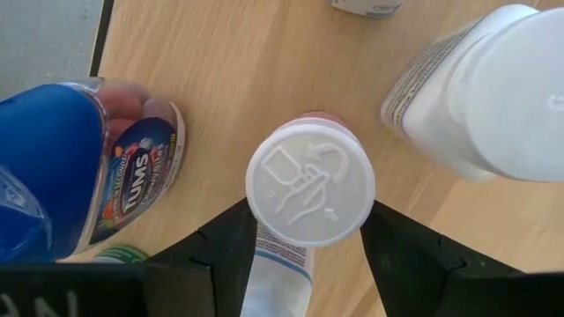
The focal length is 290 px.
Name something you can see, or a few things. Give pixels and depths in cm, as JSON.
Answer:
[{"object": "large white bottle", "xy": [501, 88], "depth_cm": 6.3}, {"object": "white cap", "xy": [265, 211], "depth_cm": 8.3}]

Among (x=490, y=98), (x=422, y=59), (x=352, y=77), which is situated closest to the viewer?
(x=490, y=98)

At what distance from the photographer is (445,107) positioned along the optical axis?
72 millimetres

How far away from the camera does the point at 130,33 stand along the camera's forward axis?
0.507ft

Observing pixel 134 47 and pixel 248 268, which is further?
pixel 134 47

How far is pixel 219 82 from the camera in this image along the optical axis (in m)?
0.154

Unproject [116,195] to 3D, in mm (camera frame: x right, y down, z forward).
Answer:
(-68, 14, 116)

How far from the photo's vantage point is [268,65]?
0.487 ft

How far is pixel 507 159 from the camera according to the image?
6.5 cm

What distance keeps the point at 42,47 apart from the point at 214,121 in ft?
3.743

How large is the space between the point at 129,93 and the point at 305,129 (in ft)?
0.305

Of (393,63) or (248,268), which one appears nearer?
(248,268)

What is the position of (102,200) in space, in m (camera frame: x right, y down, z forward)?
(-0.069, 0.015, 0.108)

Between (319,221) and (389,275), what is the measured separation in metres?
0.026

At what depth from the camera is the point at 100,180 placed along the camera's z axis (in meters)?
0.103

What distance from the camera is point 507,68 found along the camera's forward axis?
0.204ft

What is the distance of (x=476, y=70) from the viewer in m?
0.064

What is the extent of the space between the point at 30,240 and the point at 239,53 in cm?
11.6
